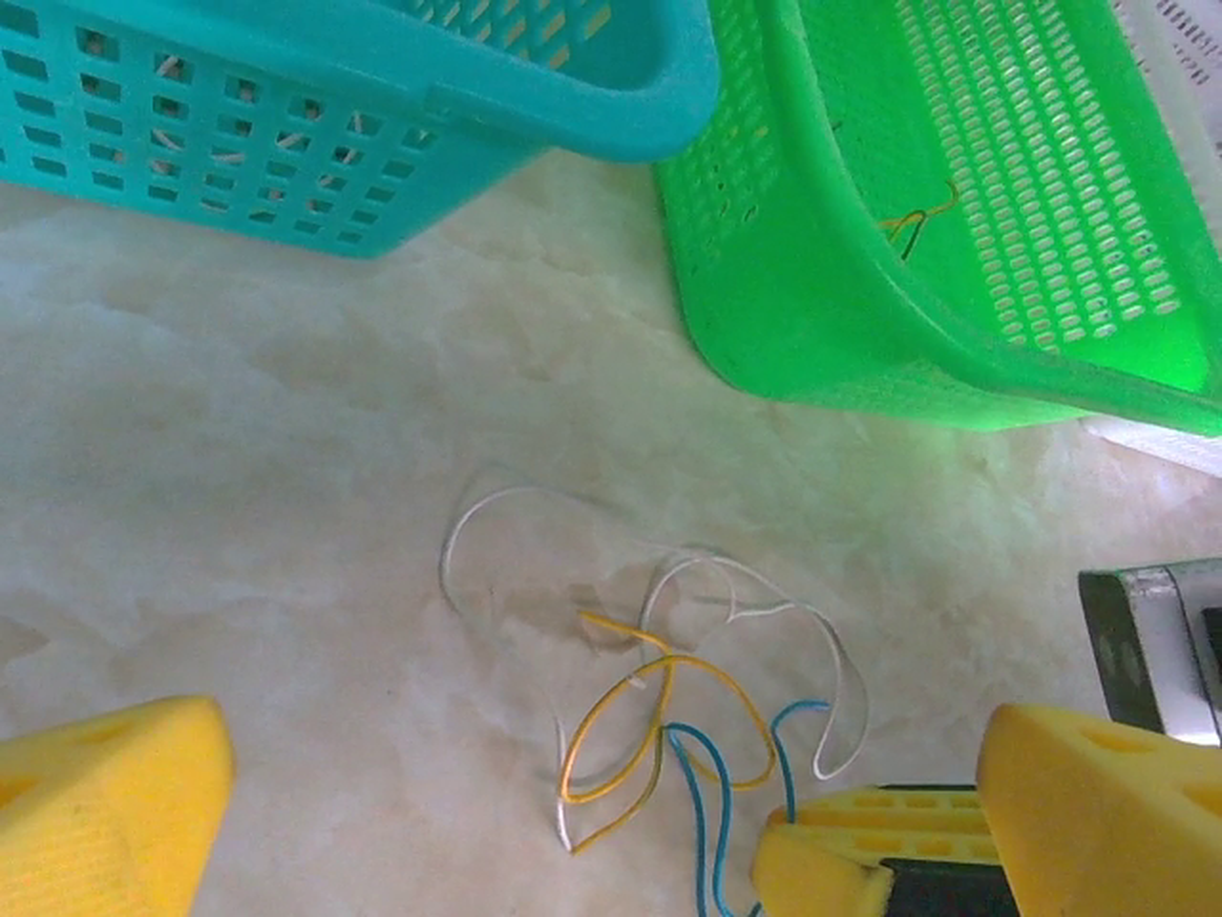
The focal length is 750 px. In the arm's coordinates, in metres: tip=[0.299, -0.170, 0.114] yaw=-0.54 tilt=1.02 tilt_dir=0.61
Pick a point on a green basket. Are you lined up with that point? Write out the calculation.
Green basket: at (1054, 297)
Where the gripper would land if lowered straight down: (359, 768)
Offset right in the picture ≈ 0.290 m
Offset up in the picture ≈ 0.218 m
Picture right, in the arm's axes = (cos(yaw), sin(yaw)) = (cos(-0.54), sin(-0.54)) = (0.858, -0.514)
Picture up, in the arm's axes = (-sin(yaw), cos(yaw)) = (0.514, 0.858)
Move = offset right × picture right + offset up × picture up = 0.290 × (0.858, -0.514) + 0.218 × (0.514, 0.858) = (0.361, 0.038) m
Target = tip + move = (0.299, -0.170) + (0.361, 0.038) = (0.660, -0.132) m
Length of the move = √(0.361² + 0.038²) = 0.363 m
Lined up (within 0.02 m)? 0.363 ≥ 0.02, so no
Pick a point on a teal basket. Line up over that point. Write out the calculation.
Teal basket: at (329, 125)
Where the gripper would land if lowered straight down: (359, 768)
Offset right in the picture ≈ -0.043 m
Offset up in the picture ≈ 0.107 m
Picture right, in the arm's axes = (cos(yaw), sin(yaw)) = (cos(-0.54), sin(-0.54)) = (0.858, -0.514)
Picture up, in the arm's axes = (-sin(yaw), cos(yaw)) = (0.514, 0.858)
Move = offset right × picture right + offset up × picture up = -0.043 × (0.858, -0.514) + 0.107 × (0.514, 0.858) = (0.018, 0.114) m
Target = tip + move = (0.299, -0.170) + (0.018, 0.114) = (0.317, -0.056) m
Length of the move = √(0.018² + 0.114²) = 0.115 m
Lined up before the move (within 0.02 m)? 0.115 ≥ 0.02, so no
